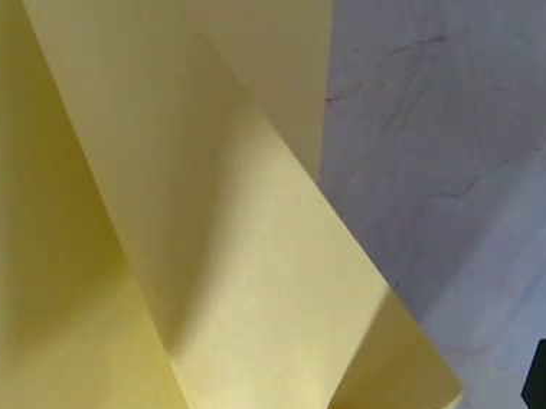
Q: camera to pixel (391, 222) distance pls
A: 6.2 in.
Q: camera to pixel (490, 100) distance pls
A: 7.3 in.
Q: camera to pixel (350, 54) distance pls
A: 5.1 in.
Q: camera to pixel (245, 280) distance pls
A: 3.0 in.
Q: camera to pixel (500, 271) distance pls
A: 8.9 in.
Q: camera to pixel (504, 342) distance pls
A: 9.9 in.
